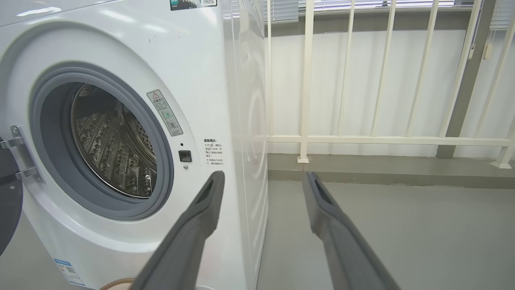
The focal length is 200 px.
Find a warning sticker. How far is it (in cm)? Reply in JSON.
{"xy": [156, 97], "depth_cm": 34.4}
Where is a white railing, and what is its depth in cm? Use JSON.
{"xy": [304, 138], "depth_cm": 130.7}
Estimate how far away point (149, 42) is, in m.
0.292
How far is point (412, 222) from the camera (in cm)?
87.0
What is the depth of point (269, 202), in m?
1.058
